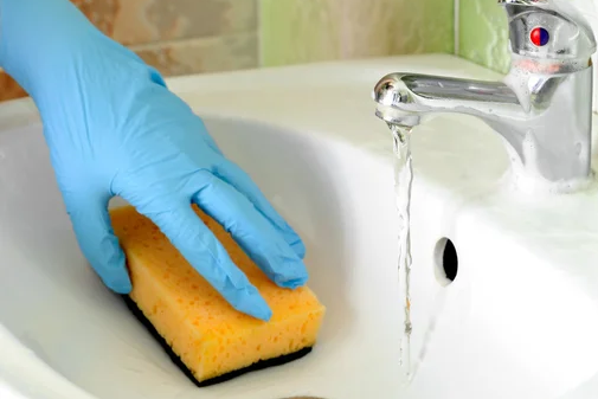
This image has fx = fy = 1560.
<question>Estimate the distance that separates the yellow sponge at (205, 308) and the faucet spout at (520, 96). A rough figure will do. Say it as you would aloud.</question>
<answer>nineteen centimetres</answer>
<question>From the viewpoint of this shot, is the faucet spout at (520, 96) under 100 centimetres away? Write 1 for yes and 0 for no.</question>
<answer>1</answer>
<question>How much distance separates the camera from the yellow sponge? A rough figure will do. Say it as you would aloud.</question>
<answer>eighty centimetres</answer>
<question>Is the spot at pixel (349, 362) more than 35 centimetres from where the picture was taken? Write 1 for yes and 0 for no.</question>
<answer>1</answer>
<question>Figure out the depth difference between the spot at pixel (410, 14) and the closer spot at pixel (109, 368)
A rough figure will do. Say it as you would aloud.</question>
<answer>twenty-two centimetres</answer>
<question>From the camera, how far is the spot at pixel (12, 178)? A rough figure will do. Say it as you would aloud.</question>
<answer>eighty-seven centimetres</answer>
